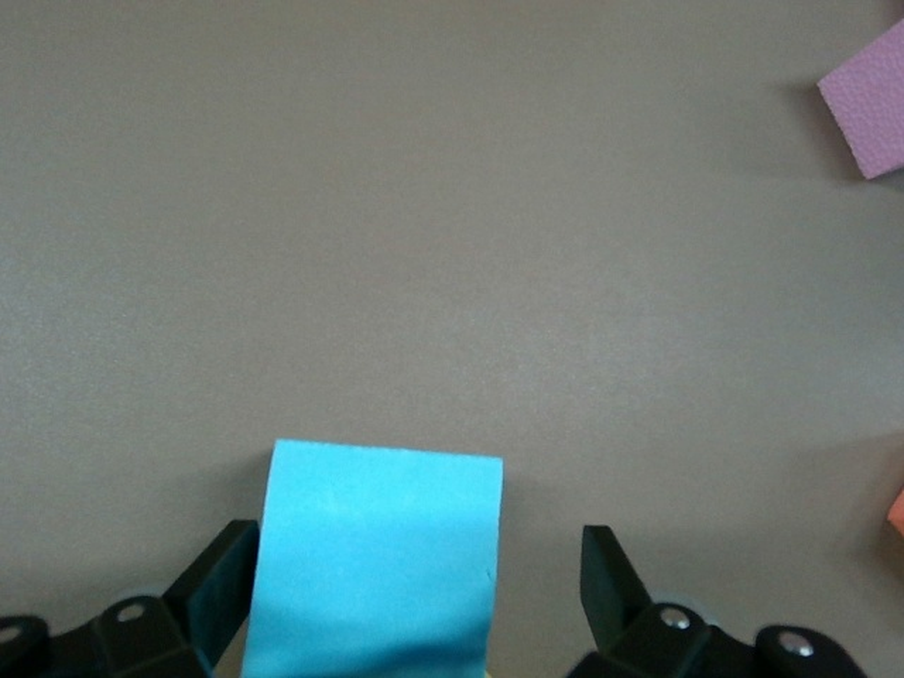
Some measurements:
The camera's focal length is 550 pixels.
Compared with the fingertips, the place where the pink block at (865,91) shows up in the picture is higher.
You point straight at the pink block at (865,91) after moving 21.5 centimetres right and 17.9 centimetres up.
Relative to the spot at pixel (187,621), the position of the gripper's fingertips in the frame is higher.
